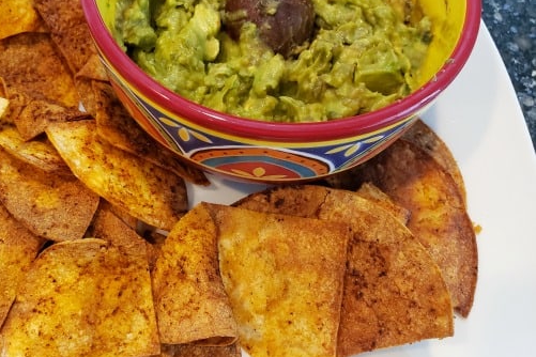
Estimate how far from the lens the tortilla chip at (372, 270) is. 34.8 centimetres or so.
